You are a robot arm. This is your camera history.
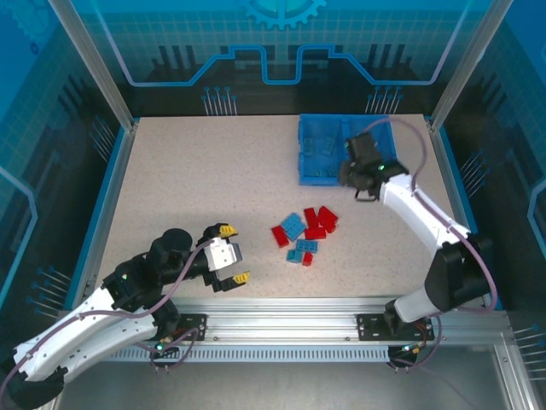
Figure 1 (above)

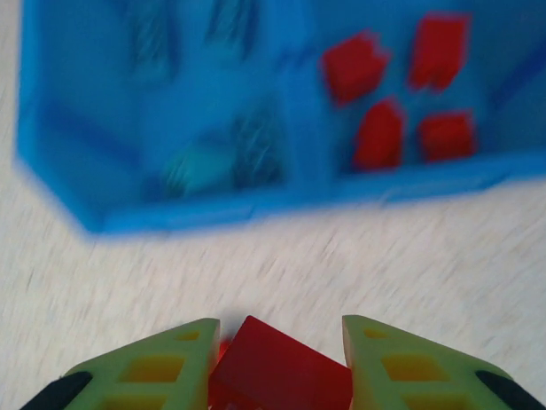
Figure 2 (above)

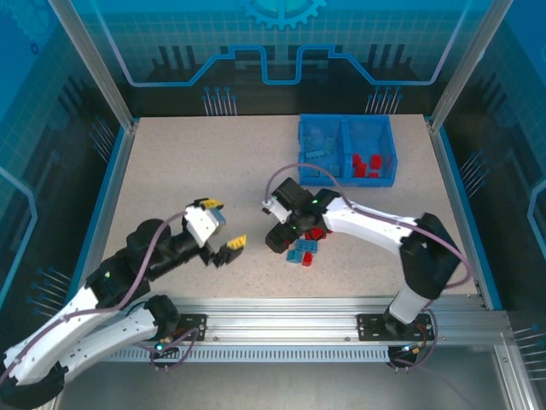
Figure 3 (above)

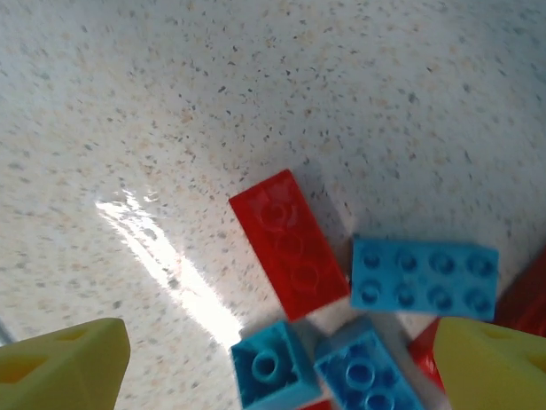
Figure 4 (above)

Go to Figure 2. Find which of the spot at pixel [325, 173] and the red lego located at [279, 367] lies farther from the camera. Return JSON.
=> {"result": "spot at pixel [325, 173]"}
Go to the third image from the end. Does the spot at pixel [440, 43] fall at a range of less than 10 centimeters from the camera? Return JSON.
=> {"result": false}
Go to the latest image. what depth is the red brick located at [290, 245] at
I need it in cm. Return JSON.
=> {"result_cm": 15.9}
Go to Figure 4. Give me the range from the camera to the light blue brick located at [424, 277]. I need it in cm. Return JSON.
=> {"result_cm": 15.4}
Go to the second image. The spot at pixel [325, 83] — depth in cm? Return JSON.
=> {"result_cm": 26.4}
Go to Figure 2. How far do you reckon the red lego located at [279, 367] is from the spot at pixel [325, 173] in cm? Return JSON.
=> {"result_cm": 12.9}
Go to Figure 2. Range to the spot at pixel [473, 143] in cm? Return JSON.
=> {"result_cm": 23.8}
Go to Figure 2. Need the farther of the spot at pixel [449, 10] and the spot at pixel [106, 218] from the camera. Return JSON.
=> {"result": "spot at pixel [449, 10]"}
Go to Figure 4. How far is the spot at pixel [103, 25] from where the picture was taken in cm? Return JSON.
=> {"result_cm": 19.0}
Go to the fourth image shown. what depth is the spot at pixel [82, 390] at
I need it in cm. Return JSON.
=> {"result_cm": 7.4}
